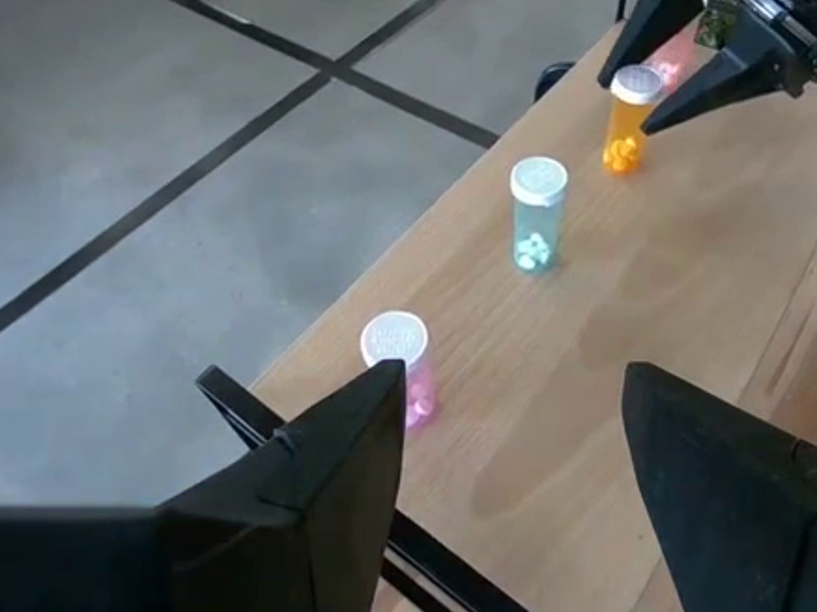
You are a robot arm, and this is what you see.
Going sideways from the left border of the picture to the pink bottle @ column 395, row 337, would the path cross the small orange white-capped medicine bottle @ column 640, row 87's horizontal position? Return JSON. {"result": "no"}
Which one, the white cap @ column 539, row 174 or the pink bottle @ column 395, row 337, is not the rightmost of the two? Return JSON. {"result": "the pink bottle"}
